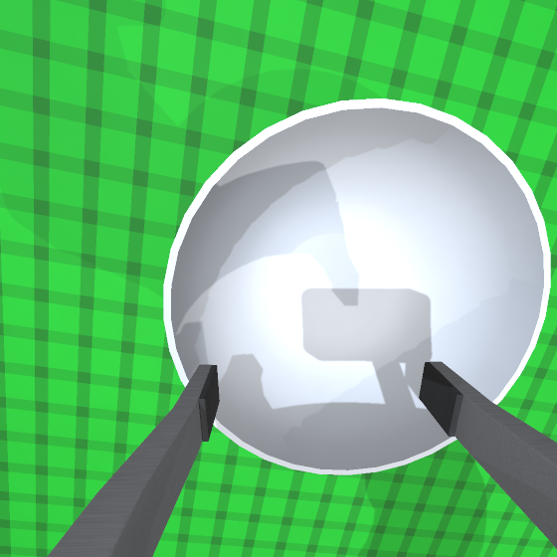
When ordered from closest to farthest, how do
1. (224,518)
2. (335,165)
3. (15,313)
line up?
1. (335,165)
2. (15,313)
3. (224,518)

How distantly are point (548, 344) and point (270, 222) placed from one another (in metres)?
0.216

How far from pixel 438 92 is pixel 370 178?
68mm

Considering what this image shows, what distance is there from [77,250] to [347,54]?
18.8cm

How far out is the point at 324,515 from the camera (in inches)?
8.11

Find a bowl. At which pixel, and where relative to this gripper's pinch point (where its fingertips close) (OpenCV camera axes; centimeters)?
(355, 281), offset (3.0, -4.4, 4.7)

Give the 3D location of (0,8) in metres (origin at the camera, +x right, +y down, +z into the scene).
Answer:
(-0.136, -0.132, 0.126)

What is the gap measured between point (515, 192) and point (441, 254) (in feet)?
0.150

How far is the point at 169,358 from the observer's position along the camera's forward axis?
0.170 meters

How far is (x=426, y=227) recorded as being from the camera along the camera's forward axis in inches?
5.60

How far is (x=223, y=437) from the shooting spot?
18.5 cm

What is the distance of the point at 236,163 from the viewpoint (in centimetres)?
9.6

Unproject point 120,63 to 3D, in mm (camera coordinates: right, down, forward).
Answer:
(-82, -112, 133)

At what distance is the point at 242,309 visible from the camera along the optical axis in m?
0.151

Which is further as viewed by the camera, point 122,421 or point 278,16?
point 122,421

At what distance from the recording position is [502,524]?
21.8 cm

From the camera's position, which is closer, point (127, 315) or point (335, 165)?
point (335, 165)

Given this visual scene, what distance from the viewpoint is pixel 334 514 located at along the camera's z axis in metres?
0.206
